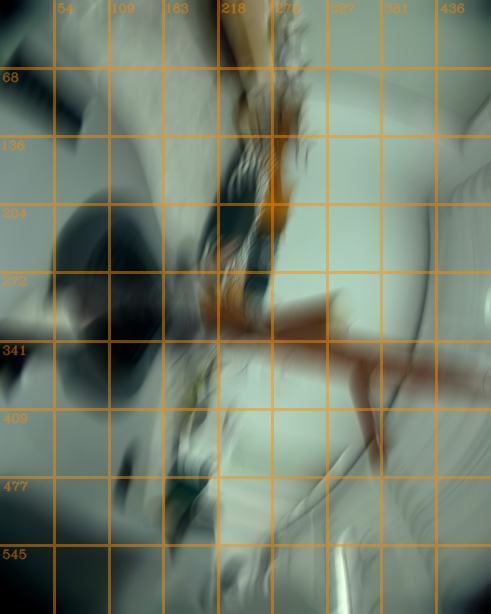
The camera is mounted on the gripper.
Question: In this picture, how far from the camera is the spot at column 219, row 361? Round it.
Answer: ~1.8 m.

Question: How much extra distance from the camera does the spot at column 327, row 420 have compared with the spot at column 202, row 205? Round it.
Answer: ~0.5 m.

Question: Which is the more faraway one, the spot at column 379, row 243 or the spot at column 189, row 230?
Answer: The spot at column 379, row 243.

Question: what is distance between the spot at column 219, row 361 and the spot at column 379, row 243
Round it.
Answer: ~2.4 m.

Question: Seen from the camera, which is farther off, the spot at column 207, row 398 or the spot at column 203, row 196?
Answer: The spot at column 207, row 398.

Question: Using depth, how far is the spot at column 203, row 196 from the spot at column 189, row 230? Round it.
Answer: ~0.3 m.

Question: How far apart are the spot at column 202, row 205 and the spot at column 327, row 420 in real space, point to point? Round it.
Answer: ~2.9 m.

